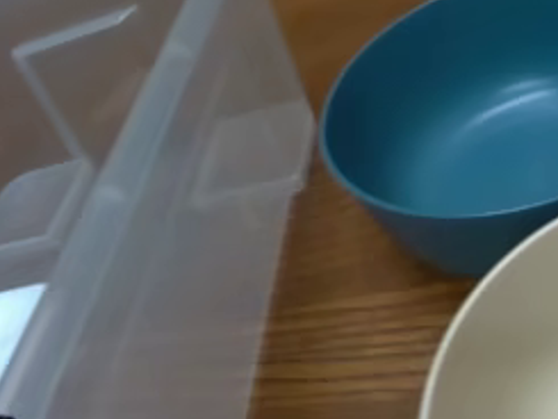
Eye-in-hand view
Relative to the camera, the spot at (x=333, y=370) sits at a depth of 319 millimetres.
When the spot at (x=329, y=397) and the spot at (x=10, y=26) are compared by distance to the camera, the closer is the spot at (x=329, y=397).
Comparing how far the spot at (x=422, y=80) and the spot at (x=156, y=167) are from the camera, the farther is the spot at (x=422, y=80).
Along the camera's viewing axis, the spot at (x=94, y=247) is 223 millimetres out.
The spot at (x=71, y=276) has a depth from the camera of 216 millimetres.
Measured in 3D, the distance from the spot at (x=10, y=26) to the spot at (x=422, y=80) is 265 millimetres.
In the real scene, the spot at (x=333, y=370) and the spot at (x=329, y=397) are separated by 13 millimetres, point to point.
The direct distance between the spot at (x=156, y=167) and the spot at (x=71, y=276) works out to 52 millimetres.
